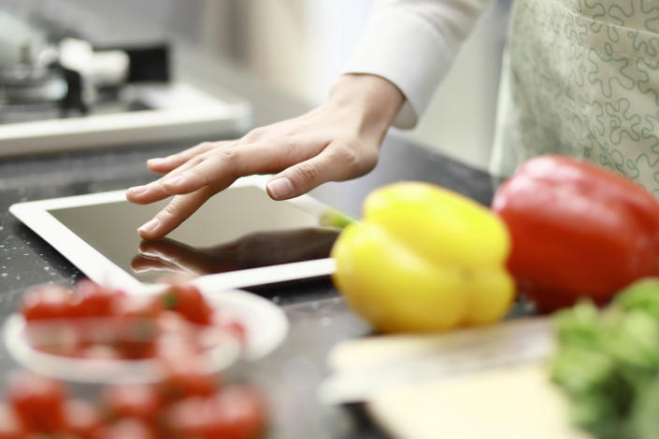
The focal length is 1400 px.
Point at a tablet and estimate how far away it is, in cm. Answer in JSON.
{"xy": [197, 243], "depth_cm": 85.5}
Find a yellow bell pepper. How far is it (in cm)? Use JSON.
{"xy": [423, 261], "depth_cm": 66.3}
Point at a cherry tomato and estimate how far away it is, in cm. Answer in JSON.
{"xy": [37, 402], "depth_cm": 57.5}
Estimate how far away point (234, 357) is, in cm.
60.0
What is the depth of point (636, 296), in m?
0.65
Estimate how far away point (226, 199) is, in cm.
94.9
